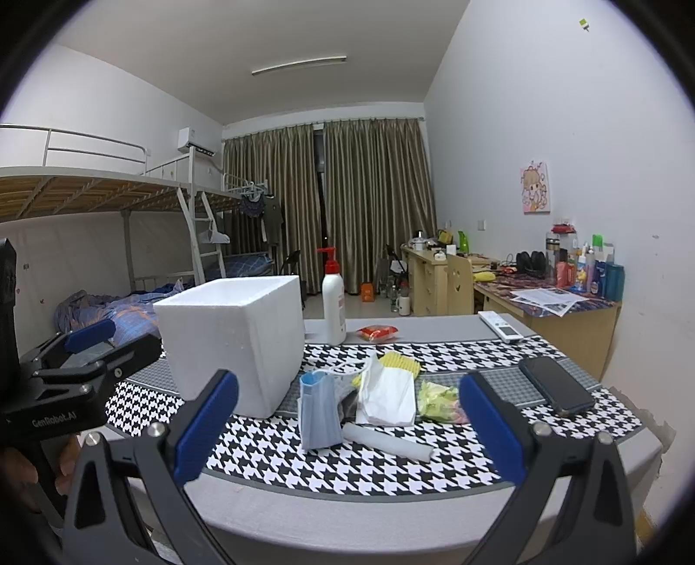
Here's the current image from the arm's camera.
What distance separates the remote at [500, 326] from the camera, in centimetres? Roughly is fine. Number only.
54

Please tell me the depth of the foam roll at [387, 441] as seen from the camera. Report lengths in centimetres. Roughly is fine. Number only.
27

Is the table at [391, 513] or is the yellow-green wrapper at [439, 400] the farther one from the camera?
yellow-green wrapper

Depth estimate for the pump bottle at [333, 300], please. Report lengths in centimetres. Roughly is fine. Number only.
53

What's the depth of the houndstooth cloth at [348, 461] in this frame, in centimetres? Roughly is fine. Number only.
25

How far off is the pump bottle at [333, 300] from the houndstooth cloth at [348, 461], in centimetres? Roughly is fine. Number only.
33

What distance is the phone at [556, 385] from the camera at, in centimetres? Roughly is fine. Number only.
30

